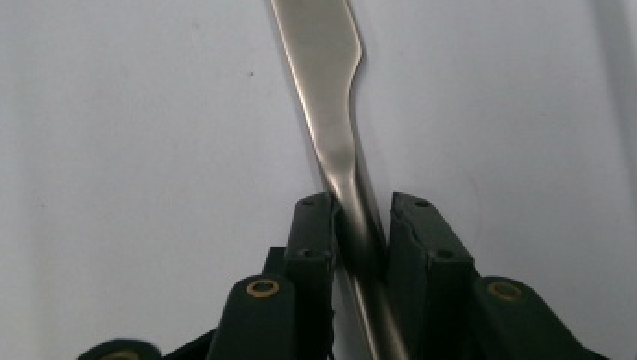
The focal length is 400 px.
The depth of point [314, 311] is seven centimetres.
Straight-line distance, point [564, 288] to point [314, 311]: eight centimetres.
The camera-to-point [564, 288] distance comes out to eleven centimetres.
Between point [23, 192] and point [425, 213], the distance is eleven centimetres.
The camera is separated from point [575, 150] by eleven centimetres.
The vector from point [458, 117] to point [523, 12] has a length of four centimetres.
